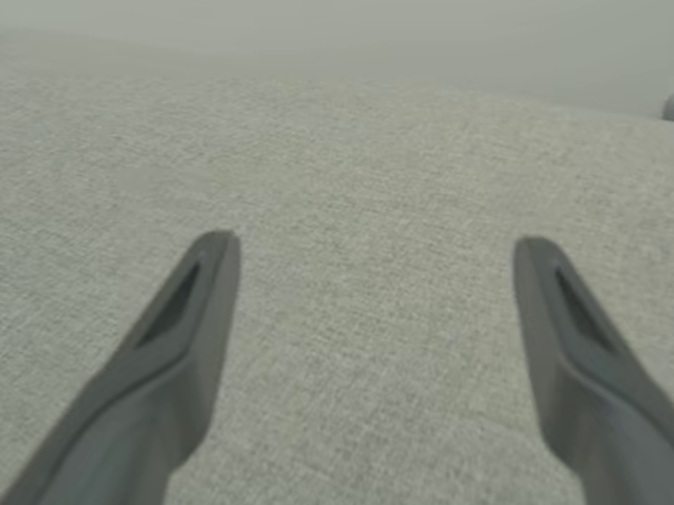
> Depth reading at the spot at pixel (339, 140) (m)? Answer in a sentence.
The image puts the spot at pixel (339, 140) at a depth of 0.308 m.
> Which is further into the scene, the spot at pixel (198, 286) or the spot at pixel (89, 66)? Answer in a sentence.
Of the spot at pixel (198, 286) and the spot at pixel (89, 66), the more distant from the viewpoint is the spot at pixel (89, 66).
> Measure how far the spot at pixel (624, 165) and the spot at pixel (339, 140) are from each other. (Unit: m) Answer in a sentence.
Measured point to point, the spot at pixel (624, 165) and the spot at pixel (339, 140) are 0.121 m apart.
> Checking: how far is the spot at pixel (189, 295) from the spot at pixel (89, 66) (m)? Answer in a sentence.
In the real scene, the spot at pixel (189, 295) and the spot at pixel (89, 66) are separated by 0.379 m, point to point.
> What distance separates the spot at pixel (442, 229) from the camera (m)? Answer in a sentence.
The distance from the camera to the spot at pixel (442, 229) is 0.243 m.
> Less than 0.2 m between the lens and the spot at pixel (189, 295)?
yes
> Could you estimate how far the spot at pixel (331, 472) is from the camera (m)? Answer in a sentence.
The distance from the camera to the spot at pixel (331, 472) comes out to 0.173 m.
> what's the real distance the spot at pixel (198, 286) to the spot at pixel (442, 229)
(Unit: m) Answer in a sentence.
The actual distance between the spot at pixel (198, 286) and the spot at pixel (442, 229) is close to 0.159 m.
